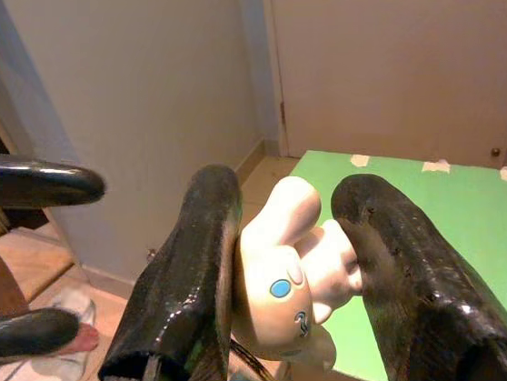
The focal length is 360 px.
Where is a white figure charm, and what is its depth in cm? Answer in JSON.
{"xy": [287, 294], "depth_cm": 8.0}
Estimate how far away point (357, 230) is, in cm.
8.9
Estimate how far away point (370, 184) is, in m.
0.095
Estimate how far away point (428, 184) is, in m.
0.644
